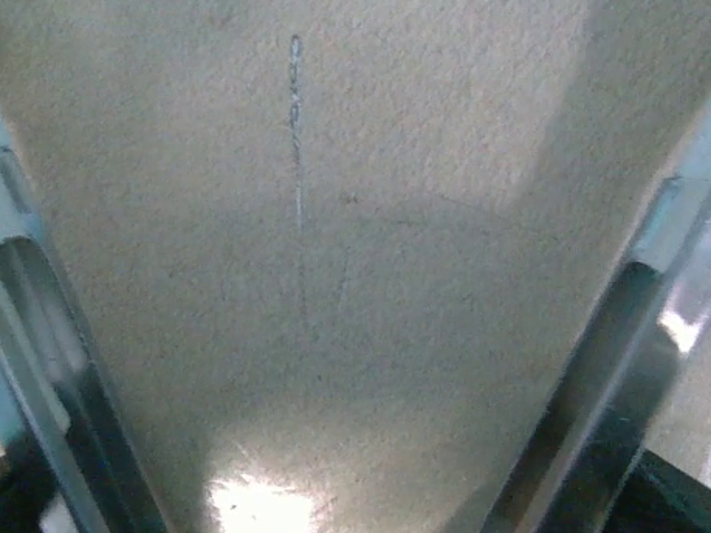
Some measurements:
**In the actual world, the surface at (278, 112) is how far from the surface at (307, 333)?**
approximately 3.3cm

**how far between the surface at (524, 211) and the surface at (160, 479)**
approximately 7.1cm

**Find the depth of the surface at (247, 512).**
approximately 9.8cm

**Report the depth value at the surface at (552, 306).**
approximately 9.4cm

**How far away from the viewer does the surface at (160, 479) sit?**
approximately 9.7cm

**Compute the depth of the surface at (346, 526) in camera coordinates.**
approximately 9.9cm

